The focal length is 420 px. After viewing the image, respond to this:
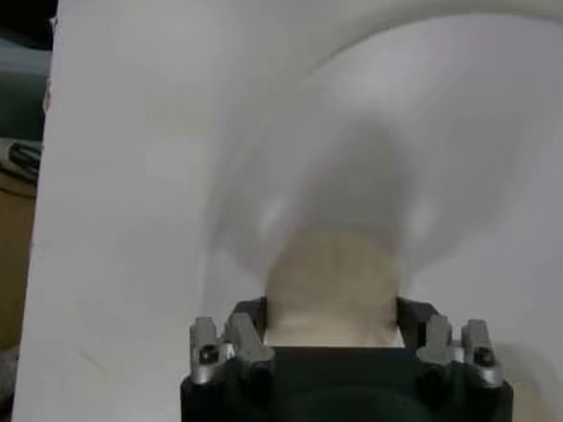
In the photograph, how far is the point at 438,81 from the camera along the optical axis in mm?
246

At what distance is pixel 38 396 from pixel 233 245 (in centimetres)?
16.6

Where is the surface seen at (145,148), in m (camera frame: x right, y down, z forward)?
(-0.088, -0.040, 0.275)

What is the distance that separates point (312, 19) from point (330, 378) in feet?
0.711

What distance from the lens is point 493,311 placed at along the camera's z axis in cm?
25.1

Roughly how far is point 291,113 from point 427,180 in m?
0.094

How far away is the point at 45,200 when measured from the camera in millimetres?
282

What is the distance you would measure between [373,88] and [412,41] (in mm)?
37

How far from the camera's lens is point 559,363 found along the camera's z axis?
0.816ft

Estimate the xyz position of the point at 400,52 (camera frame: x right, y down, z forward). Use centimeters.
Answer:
(7.2, -9.6, 24.6)

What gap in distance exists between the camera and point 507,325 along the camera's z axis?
0.823ft

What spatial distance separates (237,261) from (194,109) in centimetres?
10.2

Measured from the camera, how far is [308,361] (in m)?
0.159

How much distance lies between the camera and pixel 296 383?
0.147 metres

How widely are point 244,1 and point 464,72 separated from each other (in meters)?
0.147

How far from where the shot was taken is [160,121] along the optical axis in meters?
0.274

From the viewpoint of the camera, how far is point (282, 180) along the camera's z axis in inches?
9.92

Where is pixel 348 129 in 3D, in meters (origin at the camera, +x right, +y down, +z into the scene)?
(0.041, -0.049, 0.249)
